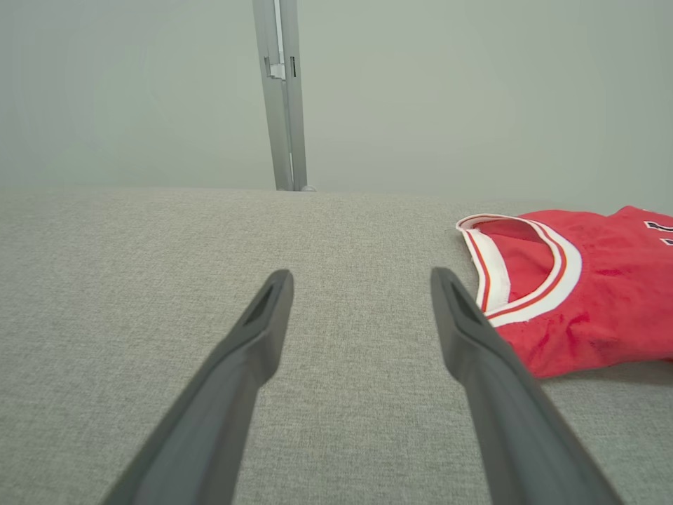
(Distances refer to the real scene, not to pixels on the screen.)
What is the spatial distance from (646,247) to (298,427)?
26.9 centimetres

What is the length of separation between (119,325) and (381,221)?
250mm

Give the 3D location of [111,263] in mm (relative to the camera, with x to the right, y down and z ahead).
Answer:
(-205, 10, 314)

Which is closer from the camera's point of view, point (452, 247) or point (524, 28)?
point (452, 247)

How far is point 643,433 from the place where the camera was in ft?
0.595

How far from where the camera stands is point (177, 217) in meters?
0.379

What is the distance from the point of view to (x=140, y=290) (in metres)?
0.282

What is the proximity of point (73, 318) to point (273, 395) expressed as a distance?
175 mm

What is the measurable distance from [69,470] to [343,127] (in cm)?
60.1

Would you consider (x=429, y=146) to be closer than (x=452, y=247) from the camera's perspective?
No

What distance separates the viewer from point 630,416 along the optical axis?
18.9cm

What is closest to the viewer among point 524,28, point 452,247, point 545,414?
point 545,414

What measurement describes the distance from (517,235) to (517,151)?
43.7 centimetres

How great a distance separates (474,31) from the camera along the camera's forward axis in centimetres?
54.2

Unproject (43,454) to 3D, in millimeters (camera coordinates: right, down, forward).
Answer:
(-155, 107, 178)

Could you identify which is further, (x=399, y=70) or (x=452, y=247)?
(x=399, y=70)

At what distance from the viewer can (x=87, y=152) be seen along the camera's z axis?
0.686 metres

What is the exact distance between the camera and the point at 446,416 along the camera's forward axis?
0.191m

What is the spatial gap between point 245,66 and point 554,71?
0.535 metres

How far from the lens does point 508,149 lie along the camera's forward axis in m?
0.648

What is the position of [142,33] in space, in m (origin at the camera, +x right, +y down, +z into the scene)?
(-0.324, -0.367, 0.566)

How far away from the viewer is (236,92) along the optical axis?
2.012 ft

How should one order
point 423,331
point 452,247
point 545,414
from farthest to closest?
point 452,247
point 423,331
point 545,414
